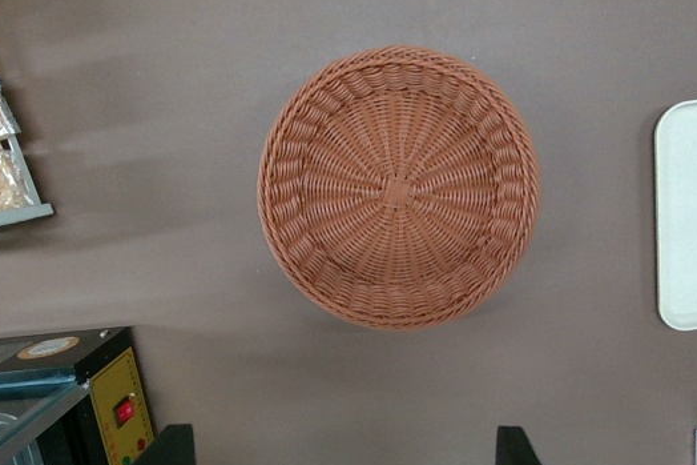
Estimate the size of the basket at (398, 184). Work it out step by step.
Actual size ≈ 29.1 cm
Opposite edges: (398, 47), (398, 328)
Size in pixels = 328 - 47 = 281 px
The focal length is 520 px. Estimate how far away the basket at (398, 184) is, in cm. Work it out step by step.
Distance = focal length · actual size / size in pixels = 520 · 29.1 / 281 = 53.9 cm
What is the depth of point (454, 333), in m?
0.631
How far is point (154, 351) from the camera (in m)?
0.642
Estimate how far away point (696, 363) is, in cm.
63.6
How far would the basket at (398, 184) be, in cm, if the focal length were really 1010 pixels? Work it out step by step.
Distance = focal length · actual size / size in pixels = 1010 · 29.1 / 281 = 104.6 cm
